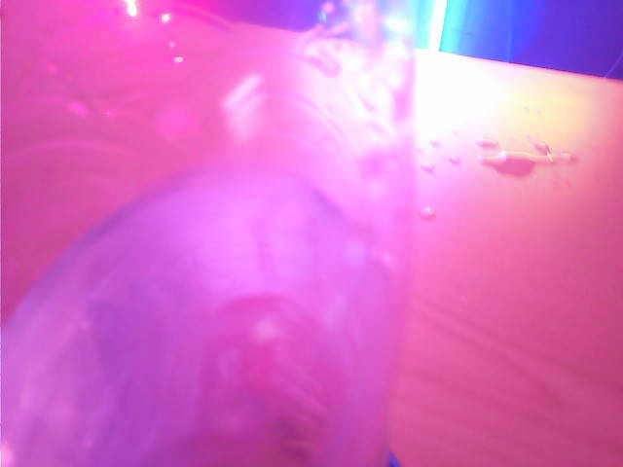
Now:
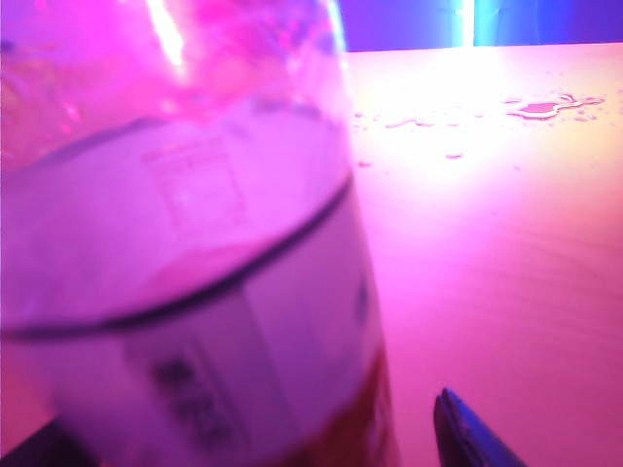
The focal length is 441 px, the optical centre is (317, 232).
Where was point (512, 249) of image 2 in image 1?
[481, 357]
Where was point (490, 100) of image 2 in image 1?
[466, 139]
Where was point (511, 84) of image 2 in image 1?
[488, 119]
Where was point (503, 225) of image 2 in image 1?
[473, 321]
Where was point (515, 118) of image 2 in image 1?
[491, 170]
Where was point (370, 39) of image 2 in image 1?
out of view
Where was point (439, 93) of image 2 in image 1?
[415, 119]
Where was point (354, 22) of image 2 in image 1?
out of view
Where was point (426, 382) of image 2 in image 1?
out of view
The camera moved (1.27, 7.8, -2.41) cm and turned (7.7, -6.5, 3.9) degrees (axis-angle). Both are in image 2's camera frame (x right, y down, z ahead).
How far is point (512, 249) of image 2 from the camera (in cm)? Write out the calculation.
Same point in image 1: (481, 357)
Lens distortion: small
Corrected for the turn = (481, 357) rotated by (-7.7, 6.5, -3.9) degrees = (562, 418)
Disparity in y = 418 − 249 = 169 px
Pixels from centre = 418 − 232 = 186 px
Depth = (focal length × move down − pixels from centre × move ahead) / disparity = (441 × 7.8 − 186 × (-2.41)) / 169 = (3439.8 − (-448.26)) / 169 = 3888.06 / 169 = 23.0 cm
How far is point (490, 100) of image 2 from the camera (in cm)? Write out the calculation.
Same point in image 1: (466, 139)
Lens distortion: small
Corrected for the turn = (466, 139) rotated by (-7.7, 6.5, -3.9) degrees = (515, 185)
Disparity in y = 185 − 100 = 85 px
Pixels from centre = 185 − 232 = -47 px
Depth = (focal length × move down − pixels from centre × move ahead) / disparity = (441 × 7.8 − (-47) × (-2.41)) / 85 = (3439.8 − 113.27) / 85 = 3326.53 / 85 = 39.1 cm
